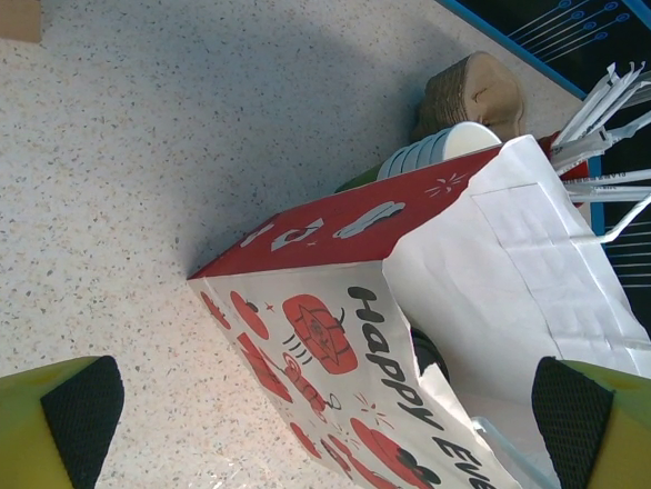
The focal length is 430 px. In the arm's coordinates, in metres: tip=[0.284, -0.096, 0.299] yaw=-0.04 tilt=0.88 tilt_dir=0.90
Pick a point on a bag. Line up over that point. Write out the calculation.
Bag: at (470, 249)
Going straight down, the gripper lands at: (108, 327)
Error right in the image ≈ 0.178 m
Error up in the image ≈ 0.052 m
Image right, in the arm's axes = (cos(yaw), sin(yaw)) = (cos(-0.04), sin(-0.04)) = (0.999, -0.040)
Image up, in the arm's axes = (-sin(yaw), cos(yaw)) = (0.040, 0.999)
Move = error right × image right + error up × image up = 0.178 × (0.999, -0.040) + 0.052 × (0.040, 0.999) = (0.180, 0.045) m
Goal = tip + move = (0.284, -0.096) + (0.180, 0.045) = (0.464, -0.051) m
Length of the move = √(0.180² + 0.045²) = 0.186 m
Lined up to begin with (within 0.02 m)? 0.186 ≥ 0.02, so no
